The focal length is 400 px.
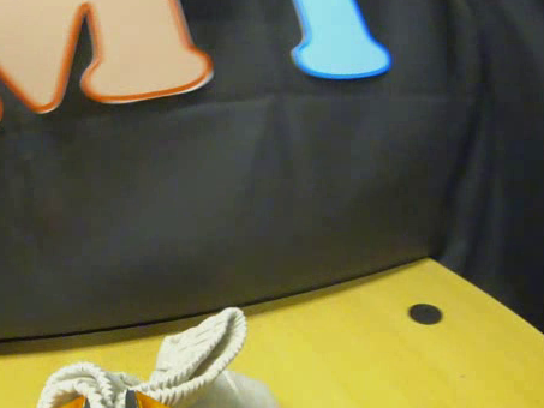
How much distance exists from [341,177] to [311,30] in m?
0.216

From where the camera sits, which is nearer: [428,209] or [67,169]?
[67,169]

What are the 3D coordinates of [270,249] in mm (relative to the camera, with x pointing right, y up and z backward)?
(-1, -64, -494)

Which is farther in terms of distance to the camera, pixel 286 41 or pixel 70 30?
pixel 286 41

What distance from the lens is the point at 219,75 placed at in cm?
41.1

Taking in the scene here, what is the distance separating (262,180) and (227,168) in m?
0.049

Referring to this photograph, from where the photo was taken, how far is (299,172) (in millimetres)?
497

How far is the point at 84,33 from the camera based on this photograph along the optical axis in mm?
317

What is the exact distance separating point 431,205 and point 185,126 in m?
0.425

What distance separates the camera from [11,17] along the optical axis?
27.2 centimetres

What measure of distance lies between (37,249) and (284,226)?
30.5 centimetres

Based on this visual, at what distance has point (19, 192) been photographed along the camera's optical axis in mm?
348

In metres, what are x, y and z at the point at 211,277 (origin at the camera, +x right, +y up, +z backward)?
(-0.072, -0.103, -0.465)

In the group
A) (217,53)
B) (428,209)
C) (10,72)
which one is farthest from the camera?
(428,209)

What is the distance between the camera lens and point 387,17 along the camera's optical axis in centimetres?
48.8

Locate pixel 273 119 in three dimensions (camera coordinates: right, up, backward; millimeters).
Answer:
(7, 114, -462)

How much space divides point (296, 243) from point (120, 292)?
236 millimetres

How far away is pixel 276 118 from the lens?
0.464 meters

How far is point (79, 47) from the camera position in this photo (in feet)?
1.051

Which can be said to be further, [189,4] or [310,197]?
[310,197]

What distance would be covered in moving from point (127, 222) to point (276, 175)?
0.637 ft

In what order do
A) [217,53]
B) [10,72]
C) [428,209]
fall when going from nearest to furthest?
[10,72] → [217,53] → [428,209]

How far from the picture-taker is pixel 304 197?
0.506 metres
